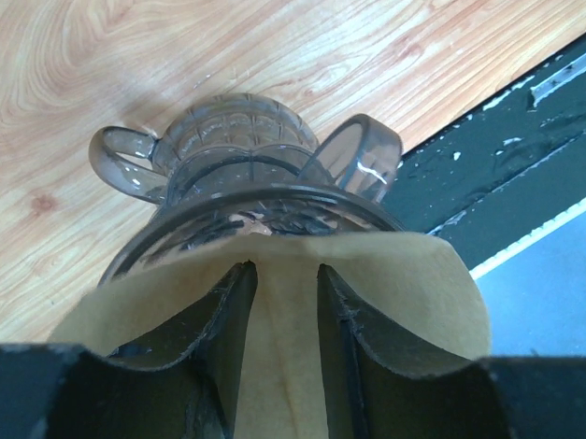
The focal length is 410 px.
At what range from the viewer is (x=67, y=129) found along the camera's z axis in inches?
9.61

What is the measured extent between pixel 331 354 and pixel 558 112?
0.941ft

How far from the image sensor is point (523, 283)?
0.353 m

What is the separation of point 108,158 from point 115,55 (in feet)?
0.282

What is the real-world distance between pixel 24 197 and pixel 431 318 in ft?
0.847

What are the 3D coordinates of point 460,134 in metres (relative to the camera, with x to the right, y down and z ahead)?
(0.118, -0.061, 0.288)

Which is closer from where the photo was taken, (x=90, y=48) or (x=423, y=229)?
(x=90, y=48)

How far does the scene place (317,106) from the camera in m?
0.264

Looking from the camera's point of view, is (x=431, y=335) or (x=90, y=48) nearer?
(x=431, y=335)

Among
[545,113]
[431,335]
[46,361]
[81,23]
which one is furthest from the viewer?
[545,113]

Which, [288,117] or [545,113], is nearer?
[288,117]

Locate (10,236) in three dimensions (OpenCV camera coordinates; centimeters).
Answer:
(-18.8, 1.2, 26.4)

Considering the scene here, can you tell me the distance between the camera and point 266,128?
220 mm

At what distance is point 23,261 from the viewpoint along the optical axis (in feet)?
0.892

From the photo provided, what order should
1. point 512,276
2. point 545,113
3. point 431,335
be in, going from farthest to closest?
point 512,276, point 545,113, point 431,335

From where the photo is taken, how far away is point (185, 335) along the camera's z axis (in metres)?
0.081

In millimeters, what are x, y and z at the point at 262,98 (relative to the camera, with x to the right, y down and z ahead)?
(-19, -75, 252)

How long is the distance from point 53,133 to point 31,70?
0.036 meters

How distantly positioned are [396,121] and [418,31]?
0.057m

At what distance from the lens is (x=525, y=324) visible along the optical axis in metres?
0.374

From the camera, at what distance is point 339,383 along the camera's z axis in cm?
8.6

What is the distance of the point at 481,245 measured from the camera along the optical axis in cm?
32.5

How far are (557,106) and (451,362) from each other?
0.296 m
